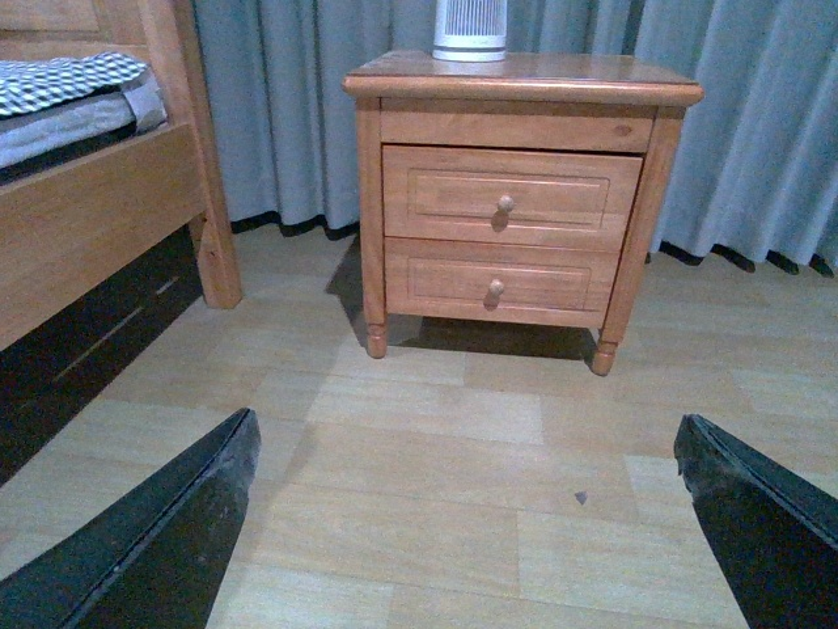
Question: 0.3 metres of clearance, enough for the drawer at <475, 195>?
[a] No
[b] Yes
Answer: [b] Yes

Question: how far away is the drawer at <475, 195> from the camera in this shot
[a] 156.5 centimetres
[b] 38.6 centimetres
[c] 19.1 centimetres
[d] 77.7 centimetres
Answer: [d] 77.7 centimetres

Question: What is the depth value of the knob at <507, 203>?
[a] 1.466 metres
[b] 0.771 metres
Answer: [b] 0.771 metres

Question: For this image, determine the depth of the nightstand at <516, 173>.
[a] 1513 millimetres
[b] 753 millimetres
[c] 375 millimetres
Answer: [b] 753 millimetres

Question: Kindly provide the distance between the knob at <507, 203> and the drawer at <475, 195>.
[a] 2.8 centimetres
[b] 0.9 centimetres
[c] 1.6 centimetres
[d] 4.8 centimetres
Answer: [d] 4.8 centimetres

